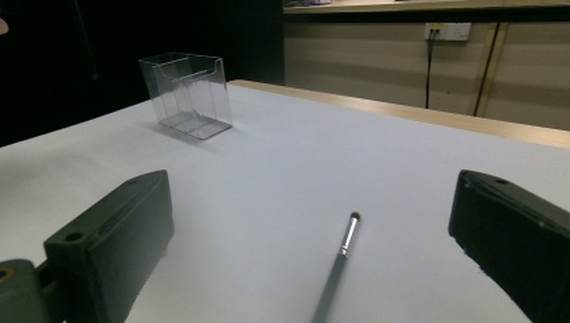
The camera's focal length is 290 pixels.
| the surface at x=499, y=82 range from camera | 124 cm |
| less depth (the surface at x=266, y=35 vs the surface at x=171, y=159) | the surface at x=171, y=159 |
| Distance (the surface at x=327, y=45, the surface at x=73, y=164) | 148 cm |
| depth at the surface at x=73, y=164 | 38 cm |
